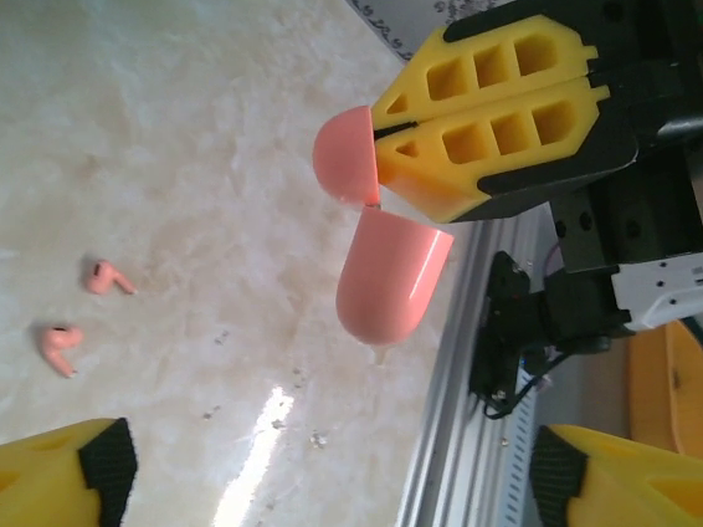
What is the depth value of the case at x=390, y=277?
A: 2.6 inches B: 6.5 inches C: 4.1 inches D: 1.6 inches
C
closest to cam between the point at x=107, y=200 and the point at x=406, y=83?
A: the point at x=406, y=83 B: the point at x=107, y=200
A
If you measured straight from the case at x=390, y=277 to the point at x=650, y=27 with a ruler, what would you get?
A: 4.1 inches B: 8.8 inches
A
camera to the point at x=445, y=51 distance pls
A: 5.4 inches B: 3.1 inches
A
